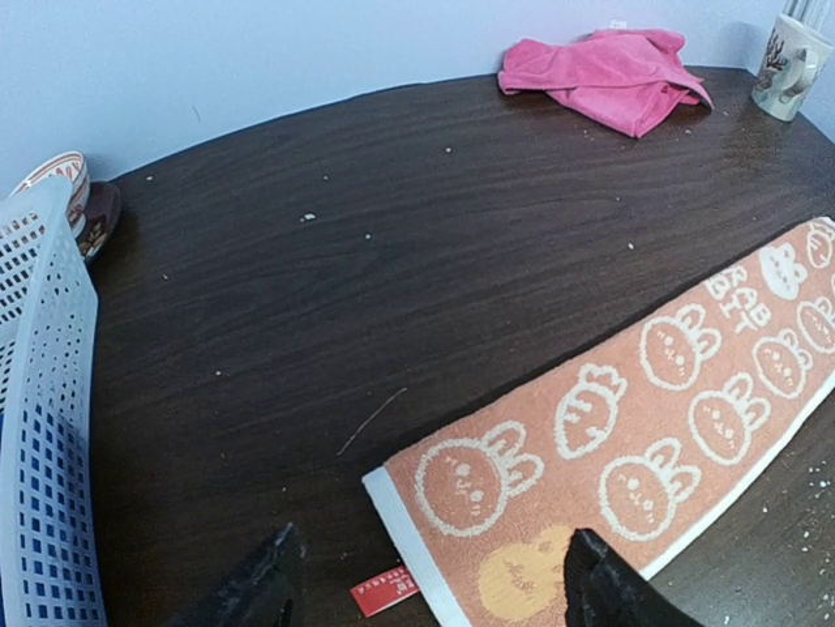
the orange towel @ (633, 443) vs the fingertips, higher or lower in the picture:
Higher.
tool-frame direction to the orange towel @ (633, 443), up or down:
Down.
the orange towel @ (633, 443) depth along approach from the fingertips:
12cm.
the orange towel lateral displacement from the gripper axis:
Right: 11cm.
